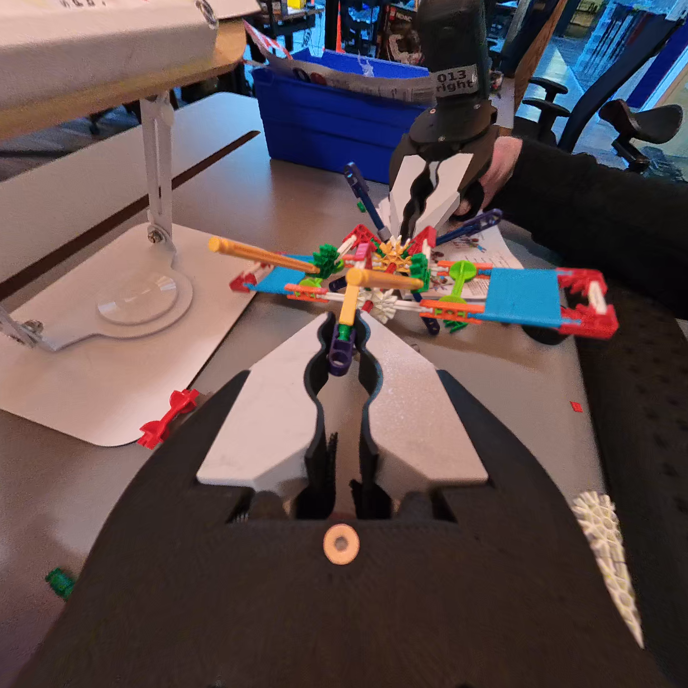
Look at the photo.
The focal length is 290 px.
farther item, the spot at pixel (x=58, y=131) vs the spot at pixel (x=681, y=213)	the spot at pixel (x=58, y=131)
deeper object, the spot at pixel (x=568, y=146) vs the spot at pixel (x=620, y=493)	the spot at pixel (x=568, y=146)
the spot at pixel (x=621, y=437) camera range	8.3 in
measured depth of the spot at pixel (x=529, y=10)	78.5 in
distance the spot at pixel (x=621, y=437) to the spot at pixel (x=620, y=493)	1.6 in
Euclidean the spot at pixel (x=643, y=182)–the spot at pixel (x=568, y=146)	72.7 in
